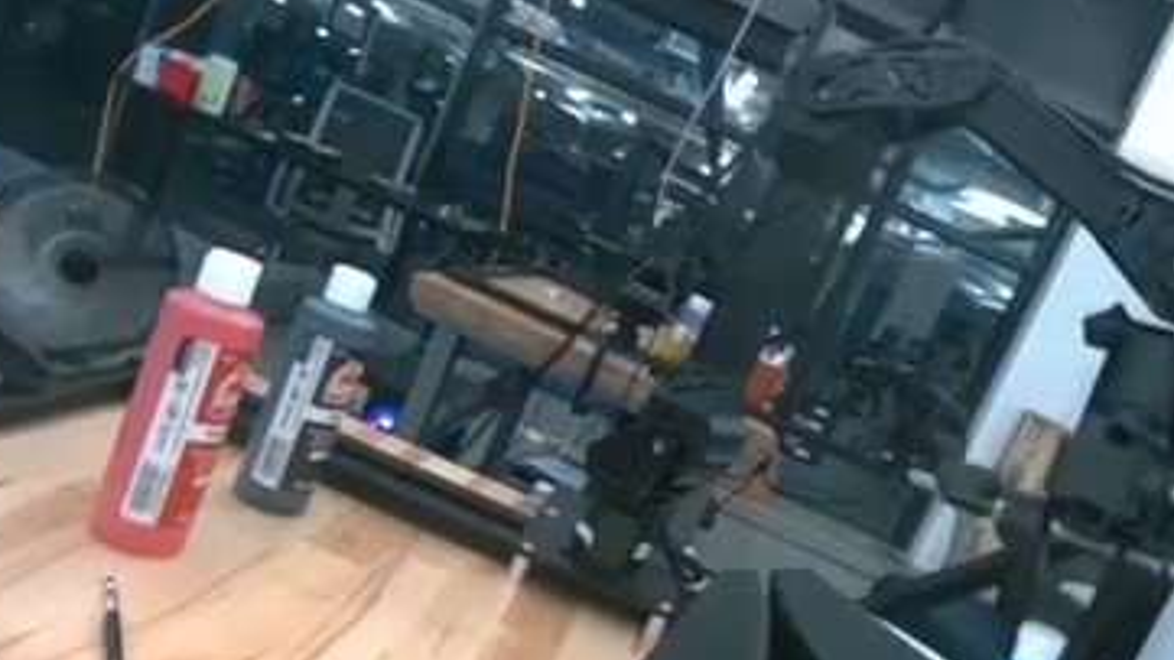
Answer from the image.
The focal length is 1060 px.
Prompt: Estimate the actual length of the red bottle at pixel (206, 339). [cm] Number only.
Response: 16.5

